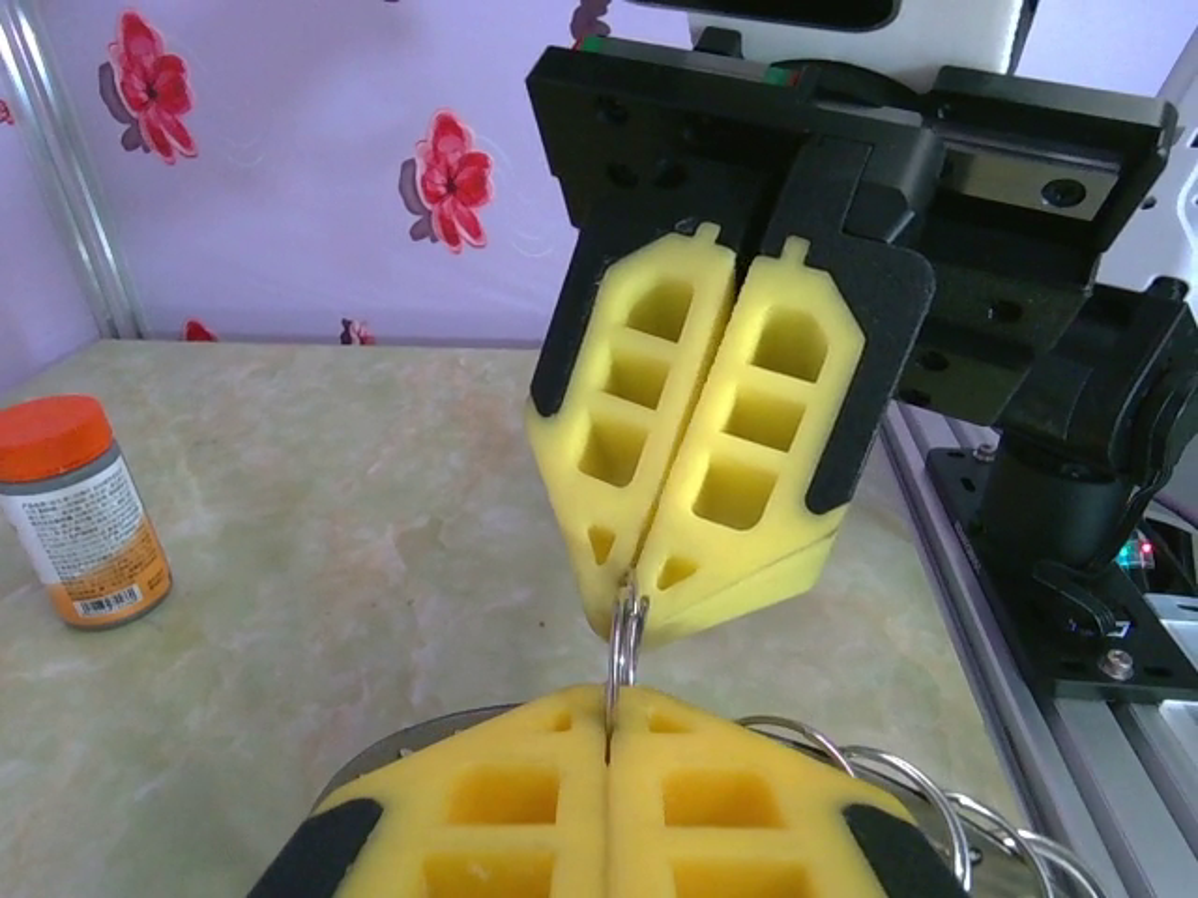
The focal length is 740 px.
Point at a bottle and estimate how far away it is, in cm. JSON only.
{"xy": [68, 494], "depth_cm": 33.1}
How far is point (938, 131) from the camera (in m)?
0.12
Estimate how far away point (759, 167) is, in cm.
12.1
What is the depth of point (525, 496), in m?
0.47
